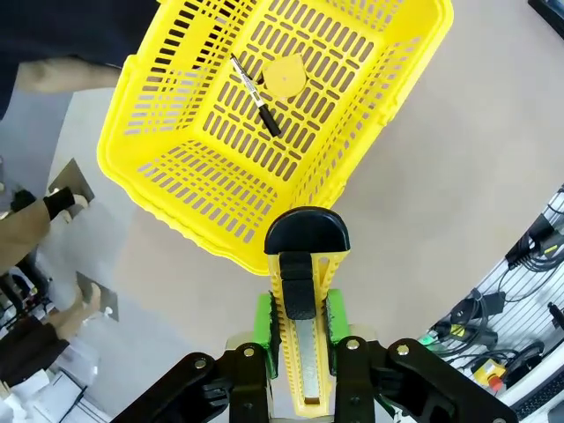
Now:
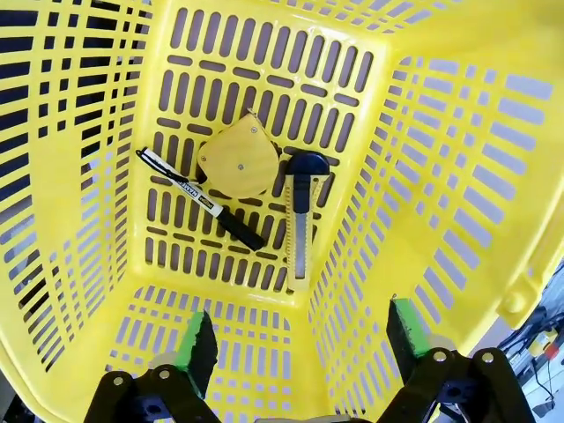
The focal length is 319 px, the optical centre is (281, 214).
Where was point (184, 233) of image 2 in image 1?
[235, 114]
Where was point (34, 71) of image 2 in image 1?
out of view
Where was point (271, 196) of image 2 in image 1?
[294, 107]
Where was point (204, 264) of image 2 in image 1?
[238, 140]
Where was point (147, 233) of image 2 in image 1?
[212, 109]
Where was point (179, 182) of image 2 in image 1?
[245, 81]
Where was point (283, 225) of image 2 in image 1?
[296, 127]
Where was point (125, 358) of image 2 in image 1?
[169, 161]
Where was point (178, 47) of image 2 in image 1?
[272, 11]
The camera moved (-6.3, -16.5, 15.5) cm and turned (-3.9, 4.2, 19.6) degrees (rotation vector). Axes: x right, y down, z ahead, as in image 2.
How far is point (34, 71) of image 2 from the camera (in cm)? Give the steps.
Same point in image 1: out of view, so can't triangulate
Depth ≈ 10.8 cm
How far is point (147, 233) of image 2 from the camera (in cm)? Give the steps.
Same point in image 1: (212, 109)
Lens distortion: too large to triangulate
Depth ≈ 29.7 cm
